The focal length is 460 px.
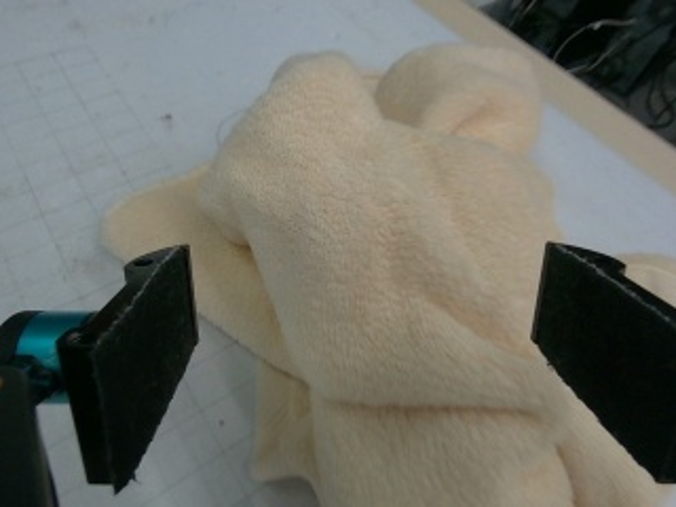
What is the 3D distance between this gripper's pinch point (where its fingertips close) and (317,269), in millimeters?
45

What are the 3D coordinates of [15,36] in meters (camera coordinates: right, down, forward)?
(-0.232, -0.156, 0.317)

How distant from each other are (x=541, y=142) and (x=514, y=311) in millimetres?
211

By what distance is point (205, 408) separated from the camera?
0.189 meters

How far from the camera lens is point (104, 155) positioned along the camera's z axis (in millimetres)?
261

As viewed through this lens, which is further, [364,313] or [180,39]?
[180,39]

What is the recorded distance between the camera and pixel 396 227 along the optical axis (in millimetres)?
155

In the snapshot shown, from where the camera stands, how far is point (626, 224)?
0.283m

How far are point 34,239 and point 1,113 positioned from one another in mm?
108

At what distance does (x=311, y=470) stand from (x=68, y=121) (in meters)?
0.249

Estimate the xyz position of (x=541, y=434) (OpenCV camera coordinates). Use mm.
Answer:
(62, 55, 142)

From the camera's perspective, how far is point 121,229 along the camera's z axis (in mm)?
215

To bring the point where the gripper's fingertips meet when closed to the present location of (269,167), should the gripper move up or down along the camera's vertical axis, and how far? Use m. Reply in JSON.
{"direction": "up", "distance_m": 0.040}

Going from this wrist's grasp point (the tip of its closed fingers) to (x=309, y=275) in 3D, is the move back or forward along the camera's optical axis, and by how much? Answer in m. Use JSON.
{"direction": "forward", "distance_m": 0.045}

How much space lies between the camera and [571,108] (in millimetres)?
345

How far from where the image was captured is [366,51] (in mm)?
351

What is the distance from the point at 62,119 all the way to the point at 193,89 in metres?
0.083

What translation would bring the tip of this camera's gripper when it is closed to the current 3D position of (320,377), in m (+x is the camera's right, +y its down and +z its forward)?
(-0.009, 0.033, 0.040)

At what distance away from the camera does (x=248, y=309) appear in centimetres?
20.3

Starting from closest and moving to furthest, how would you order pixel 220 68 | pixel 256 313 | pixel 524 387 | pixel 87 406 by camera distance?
pixel 87 406 → pixel 524 387 → pixel 256 313 → pixel 220 68

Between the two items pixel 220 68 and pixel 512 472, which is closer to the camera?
pixel 512 472

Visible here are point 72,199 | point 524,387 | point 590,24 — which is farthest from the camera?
point 590,24

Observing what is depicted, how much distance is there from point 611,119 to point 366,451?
31.9 centimetres

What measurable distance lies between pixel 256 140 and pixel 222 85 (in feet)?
0.546

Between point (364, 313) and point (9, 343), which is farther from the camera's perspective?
point (364, 313)

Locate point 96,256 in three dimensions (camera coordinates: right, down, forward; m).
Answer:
(-0.121, 0.002, 0.222)

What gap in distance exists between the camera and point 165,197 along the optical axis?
223 mm
